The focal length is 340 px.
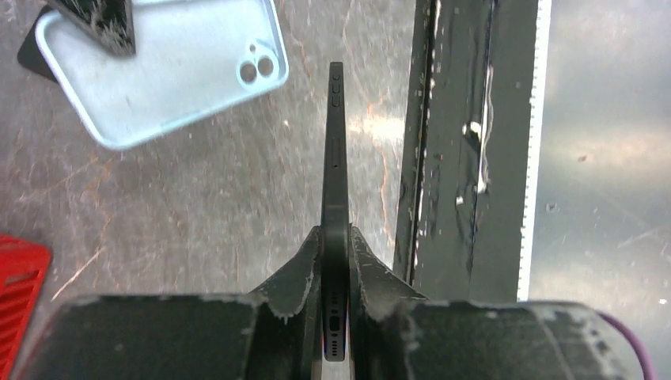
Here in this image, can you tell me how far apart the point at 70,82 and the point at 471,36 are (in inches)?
14.12

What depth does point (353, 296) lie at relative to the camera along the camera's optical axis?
0.08 m

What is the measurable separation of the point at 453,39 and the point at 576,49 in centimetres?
14.1

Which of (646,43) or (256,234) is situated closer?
(256,234)

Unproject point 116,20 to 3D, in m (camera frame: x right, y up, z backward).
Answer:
(-0.127, 0.096, -0.191)

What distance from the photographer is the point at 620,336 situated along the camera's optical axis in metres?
0.37

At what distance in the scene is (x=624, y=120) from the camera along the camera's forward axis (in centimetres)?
37.7

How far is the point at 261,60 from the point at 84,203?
23.1cm

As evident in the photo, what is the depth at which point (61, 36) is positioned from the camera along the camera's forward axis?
7.17 inches

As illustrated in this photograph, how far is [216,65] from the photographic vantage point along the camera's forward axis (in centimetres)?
24.9

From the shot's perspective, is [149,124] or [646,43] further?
[646,43]

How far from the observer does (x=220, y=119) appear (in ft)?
1.14

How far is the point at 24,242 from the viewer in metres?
0.31

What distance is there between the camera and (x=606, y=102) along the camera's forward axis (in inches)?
14.81

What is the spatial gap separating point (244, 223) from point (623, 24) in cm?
47.1

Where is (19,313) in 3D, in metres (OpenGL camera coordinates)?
(-0.286, -0.109, -0.301)

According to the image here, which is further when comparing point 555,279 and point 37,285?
point 555,279

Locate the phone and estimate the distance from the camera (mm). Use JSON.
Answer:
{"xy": [335, 158], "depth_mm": 113}
